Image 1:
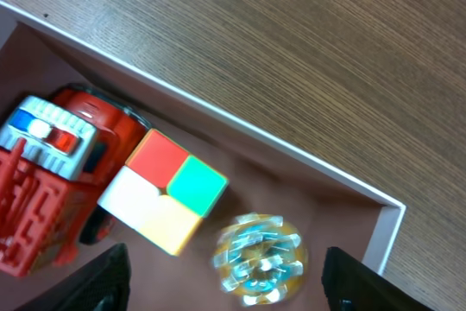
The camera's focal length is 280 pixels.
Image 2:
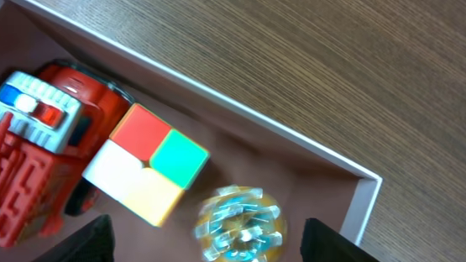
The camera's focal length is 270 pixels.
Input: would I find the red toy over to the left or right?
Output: left
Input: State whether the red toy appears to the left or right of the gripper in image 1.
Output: left
